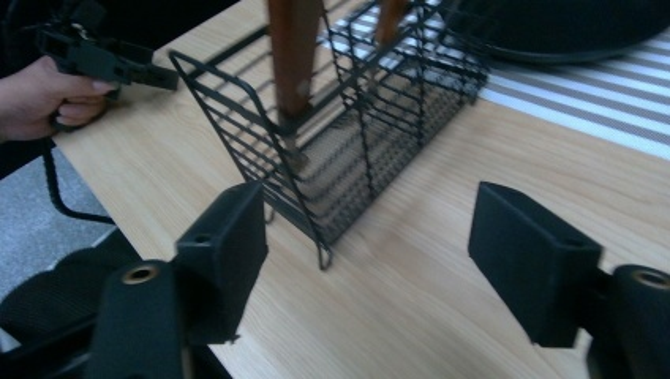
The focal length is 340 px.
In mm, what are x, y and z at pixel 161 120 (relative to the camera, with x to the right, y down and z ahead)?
(-198, -79, 393)

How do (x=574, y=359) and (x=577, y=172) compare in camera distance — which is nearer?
(x=574, y=359)

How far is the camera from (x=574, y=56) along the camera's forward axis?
0.286m

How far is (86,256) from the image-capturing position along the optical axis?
0.333 metres

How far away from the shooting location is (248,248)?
87 mm

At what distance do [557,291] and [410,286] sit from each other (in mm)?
157

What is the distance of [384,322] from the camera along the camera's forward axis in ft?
0.692

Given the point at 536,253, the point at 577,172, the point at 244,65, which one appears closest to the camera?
the point at 536,253

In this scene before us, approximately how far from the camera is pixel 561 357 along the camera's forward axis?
185mm

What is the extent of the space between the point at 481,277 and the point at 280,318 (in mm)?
132

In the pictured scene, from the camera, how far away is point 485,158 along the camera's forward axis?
0.891ft

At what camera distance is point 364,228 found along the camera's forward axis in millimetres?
254

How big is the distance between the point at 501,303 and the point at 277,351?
0.458 feet

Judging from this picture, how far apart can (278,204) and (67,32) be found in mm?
305

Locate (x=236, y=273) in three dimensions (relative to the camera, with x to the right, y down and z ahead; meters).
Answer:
(-0.022, 0.019, 0.079)

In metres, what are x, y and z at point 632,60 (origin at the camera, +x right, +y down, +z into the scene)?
(0.271, -0.117, 0.310)

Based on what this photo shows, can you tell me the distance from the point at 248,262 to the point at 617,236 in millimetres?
240

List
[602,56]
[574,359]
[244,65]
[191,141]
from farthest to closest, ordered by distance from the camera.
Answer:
[244,65]
[191,141]
[602,56]
[574,359]

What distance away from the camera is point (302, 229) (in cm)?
25.8

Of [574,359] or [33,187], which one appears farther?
[33,187]

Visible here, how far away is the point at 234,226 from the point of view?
0.078 meters

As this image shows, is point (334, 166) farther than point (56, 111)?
No

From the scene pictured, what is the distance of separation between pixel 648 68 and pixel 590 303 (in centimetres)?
34.6
